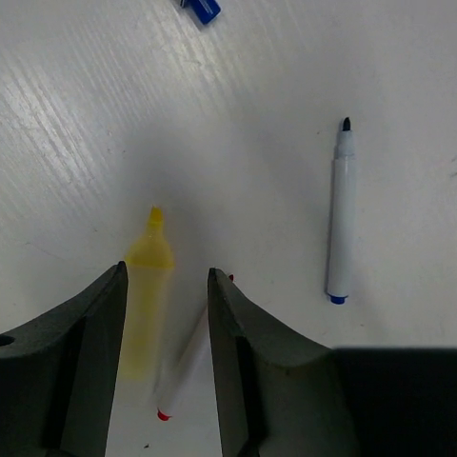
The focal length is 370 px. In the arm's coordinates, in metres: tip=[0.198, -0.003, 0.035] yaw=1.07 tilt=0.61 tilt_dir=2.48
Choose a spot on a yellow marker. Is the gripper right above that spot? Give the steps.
Yellow marker: at (150, 262)
Where the gripper would land: (163, 251)
Gap right in the image ≈ -0.005 m
Gap up in the image ≈ -0.005 m
Image right, in the arm's axes = (cos(yaw), sin(yaw)) = (cos(1.07), sin(1.07)) = (0.480, 0.877)
Image up, in the arm's axes = (-sin(yaw), cos(yaw)) = (-0.877, 0.480)
Move = gap right × image right + gap up × image up = -0.005 × (0.480, 0.877) + (-0.005) × (-0.877, 0.480) = (0.002, -0.007) m
New position = tip + move = (0.198, -0.003) + (0.002, -0.007) = (0.200, -0.010) m
Distance to move = √(0.002² + (-0.007)²) = 0.007 m
Lined up (within 0.02 m)? 0.007 < 0.02, so yes
